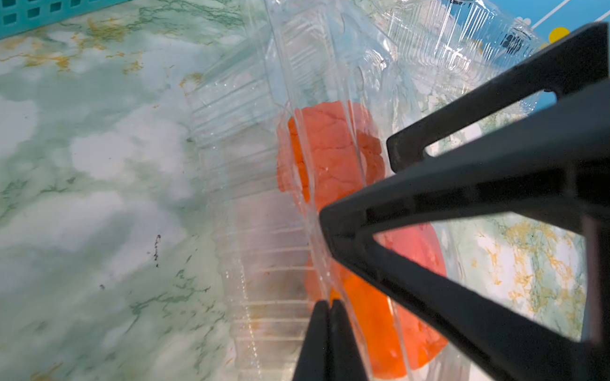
### How distant is point (42,365) from point (462,320)?
A. 16.1 cm
B. 10.3 cm
C. 6.6 cm
D. 4.3 cm
A.

### Answer this for the image: point (462,320) closer to the camera than point (42,365)?
A. No
B. Yes
B.

### ok so point (503,330) and point (187,168), which one is further away from the camera in this shot
A. point (503,330)
B. point (187,168)
B.

